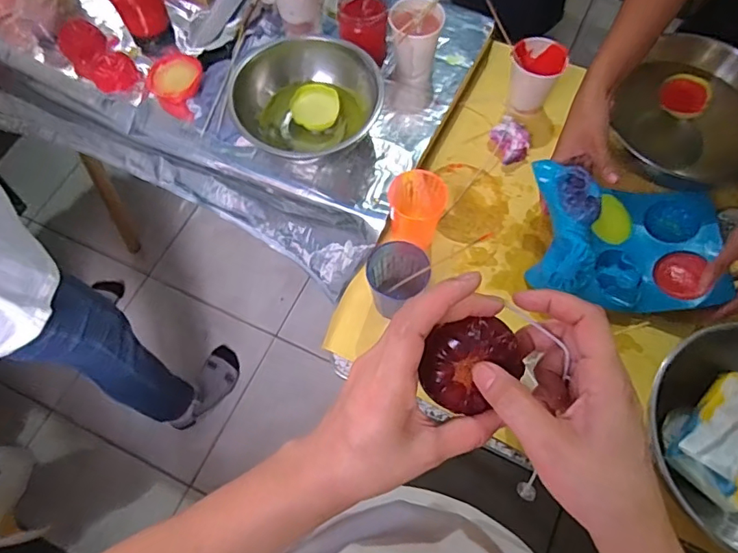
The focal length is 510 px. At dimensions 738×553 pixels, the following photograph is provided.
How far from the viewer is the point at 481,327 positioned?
0.302m

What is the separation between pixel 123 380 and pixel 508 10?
128.8 centimetres

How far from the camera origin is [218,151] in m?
0.703

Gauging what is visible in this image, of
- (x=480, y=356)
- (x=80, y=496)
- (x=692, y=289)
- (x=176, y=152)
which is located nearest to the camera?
(x=480, y=356)

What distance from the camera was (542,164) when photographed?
615 mm

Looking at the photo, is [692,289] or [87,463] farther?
[87,463]

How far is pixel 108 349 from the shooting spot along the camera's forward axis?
0.896 m

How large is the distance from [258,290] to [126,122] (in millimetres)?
713

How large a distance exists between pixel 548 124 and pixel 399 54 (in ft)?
0.790

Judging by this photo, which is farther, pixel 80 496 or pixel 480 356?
pixel 80 496

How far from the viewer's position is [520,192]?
2.315 ft

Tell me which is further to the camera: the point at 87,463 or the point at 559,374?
the point at 87,463

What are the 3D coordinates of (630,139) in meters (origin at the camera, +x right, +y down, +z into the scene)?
(0.381, -0.199, 0.741)

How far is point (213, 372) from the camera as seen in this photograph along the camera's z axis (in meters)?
1.277

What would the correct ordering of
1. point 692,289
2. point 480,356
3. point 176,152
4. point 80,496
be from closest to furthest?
1. point 480,356
2. point 692,289
3. point 176,152
4. point 80,496

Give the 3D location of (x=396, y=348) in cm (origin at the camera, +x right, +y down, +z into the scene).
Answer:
(1.5, 3.8, 26.8)

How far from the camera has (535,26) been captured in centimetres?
136.4

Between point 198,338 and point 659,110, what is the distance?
1137 mm

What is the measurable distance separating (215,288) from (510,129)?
0.958 metres

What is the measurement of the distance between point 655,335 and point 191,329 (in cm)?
110.6

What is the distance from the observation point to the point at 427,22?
26.64 inches

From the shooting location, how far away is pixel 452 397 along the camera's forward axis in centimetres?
30.2

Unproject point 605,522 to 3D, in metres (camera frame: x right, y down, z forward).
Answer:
(0.121, 0.126, 0.259)
